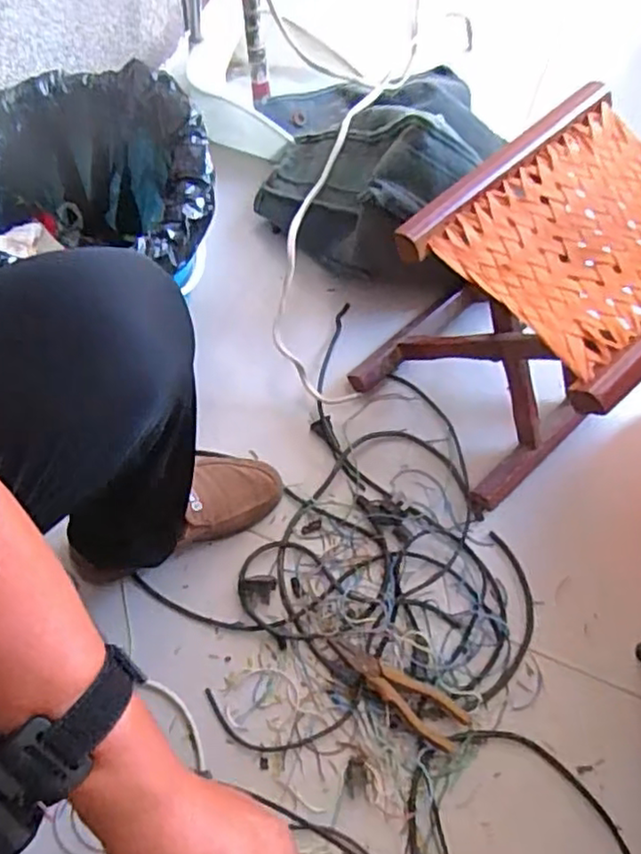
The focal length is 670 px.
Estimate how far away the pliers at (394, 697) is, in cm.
71.7
